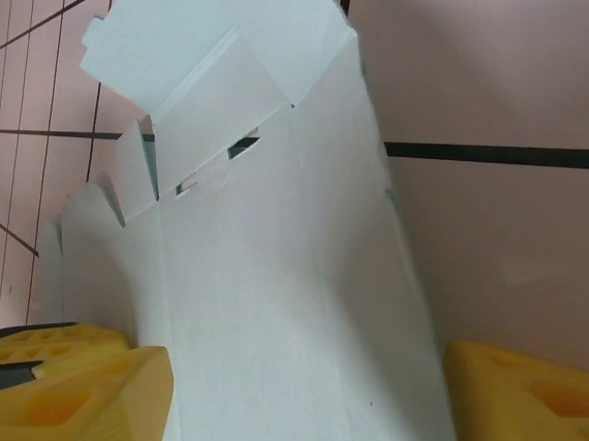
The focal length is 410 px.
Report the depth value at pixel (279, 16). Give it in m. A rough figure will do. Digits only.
0.13

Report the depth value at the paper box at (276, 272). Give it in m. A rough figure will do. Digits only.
0.14

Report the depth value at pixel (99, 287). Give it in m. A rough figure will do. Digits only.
0.25

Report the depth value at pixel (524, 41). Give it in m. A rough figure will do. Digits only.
0.09

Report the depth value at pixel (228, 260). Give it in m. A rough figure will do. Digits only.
0.16

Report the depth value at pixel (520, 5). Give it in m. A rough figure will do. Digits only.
0.09

